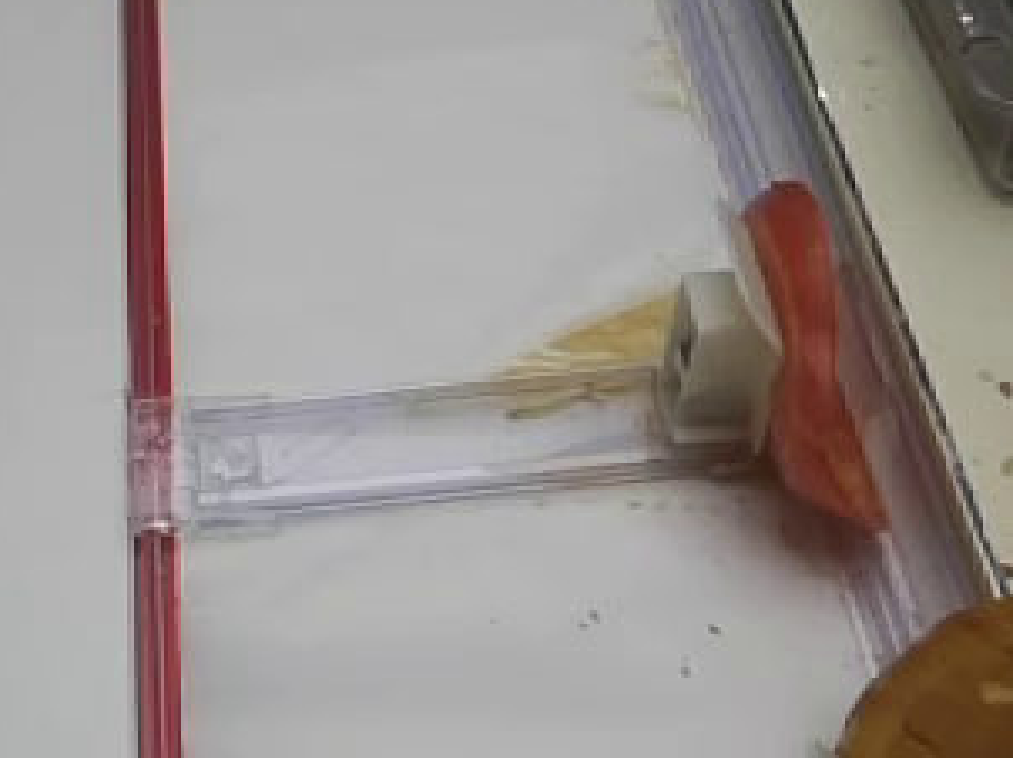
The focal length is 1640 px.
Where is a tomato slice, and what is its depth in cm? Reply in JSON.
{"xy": [820, 464], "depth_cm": 35.9}
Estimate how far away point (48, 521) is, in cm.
40.0
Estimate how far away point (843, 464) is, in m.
0.360
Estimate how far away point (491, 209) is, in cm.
45.3
